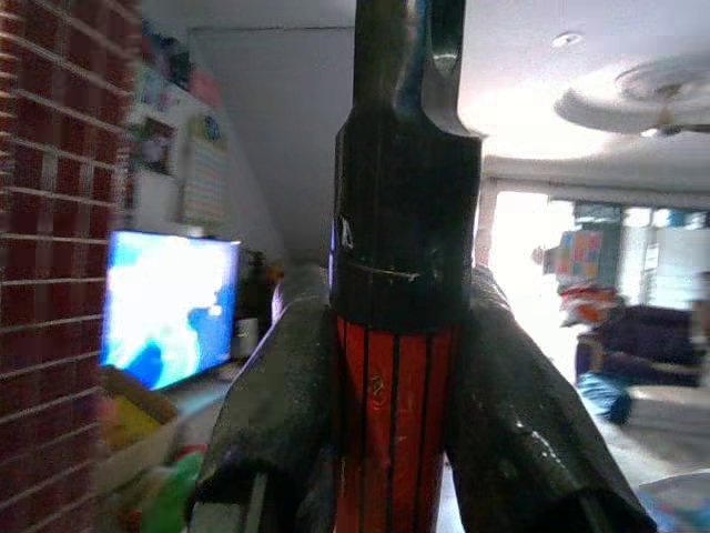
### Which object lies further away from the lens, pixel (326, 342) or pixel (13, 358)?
Pixel (13, 358), by depth.

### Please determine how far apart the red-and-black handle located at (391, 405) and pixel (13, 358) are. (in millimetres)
Roughly 548 mm.

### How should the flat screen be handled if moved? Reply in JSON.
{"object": "flat screen", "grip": "hold the frame on both sides", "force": "gentle", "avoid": "pressing on the display"}

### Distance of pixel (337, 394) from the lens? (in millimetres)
I'd say 64 mm.

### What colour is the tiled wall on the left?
Dark red with pale lines

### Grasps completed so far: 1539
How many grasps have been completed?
So far, 1539 grasps have been completed.

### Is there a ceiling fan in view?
Yes, a ceiling fan is at the upper right.

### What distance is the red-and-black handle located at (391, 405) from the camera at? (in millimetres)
Depth: 69 mm.

